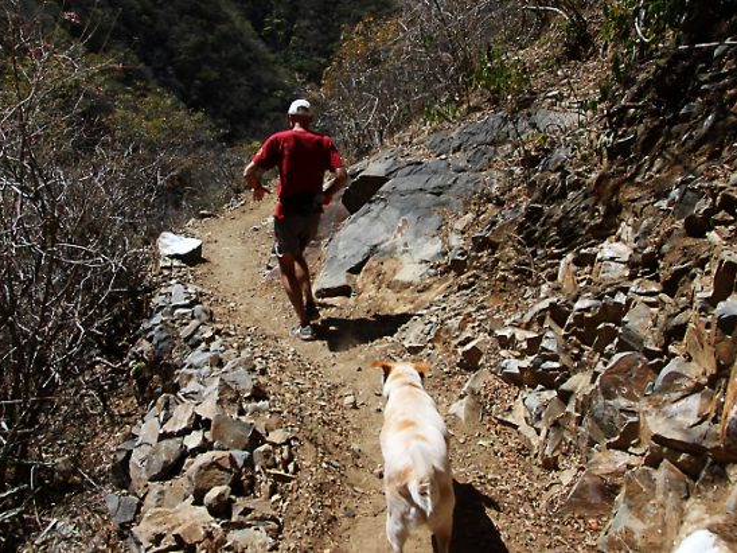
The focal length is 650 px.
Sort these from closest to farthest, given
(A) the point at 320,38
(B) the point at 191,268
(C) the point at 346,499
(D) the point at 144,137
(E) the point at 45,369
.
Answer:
(C) the point at 346,499 → (E) the point at 45,369 → (B) the point at 191,268 → (D) the point at 144,137 → (A) the point at 320,38

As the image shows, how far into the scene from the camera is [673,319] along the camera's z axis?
3299 mm

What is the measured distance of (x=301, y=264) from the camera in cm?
561

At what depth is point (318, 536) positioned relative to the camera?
3.35m

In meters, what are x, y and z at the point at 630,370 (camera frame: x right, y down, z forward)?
(1.33, 0.48, 3.33)

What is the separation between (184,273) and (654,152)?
5.29 meters

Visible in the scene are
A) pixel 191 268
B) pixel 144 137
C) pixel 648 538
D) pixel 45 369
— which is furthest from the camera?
pixel 144 137

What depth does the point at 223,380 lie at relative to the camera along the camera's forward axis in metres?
4.50

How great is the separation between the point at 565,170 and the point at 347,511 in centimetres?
317

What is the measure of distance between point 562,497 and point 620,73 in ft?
11.3

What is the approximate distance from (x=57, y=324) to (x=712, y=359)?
13.5ft

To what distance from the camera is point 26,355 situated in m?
4.49

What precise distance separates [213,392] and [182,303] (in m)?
2.32

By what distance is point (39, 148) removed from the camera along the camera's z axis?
243 inches

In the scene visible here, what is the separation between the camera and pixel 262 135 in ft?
79.1

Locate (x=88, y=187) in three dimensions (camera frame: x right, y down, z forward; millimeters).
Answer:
(-2915, -922, 6619)

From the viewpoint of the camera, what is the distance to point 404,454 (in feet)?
9.00

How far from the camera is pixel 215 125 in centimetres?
2322

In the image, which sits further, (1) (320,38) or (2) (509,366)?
(1) (320,38)

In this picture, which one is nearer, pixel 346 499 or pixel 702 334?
pixel 702 334

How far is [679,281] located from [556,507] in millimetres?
1348

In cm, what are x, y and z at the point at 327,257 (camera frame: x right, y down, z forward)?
(-45, -21, 708)

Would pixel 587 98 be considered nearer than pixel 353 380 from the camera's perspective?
No
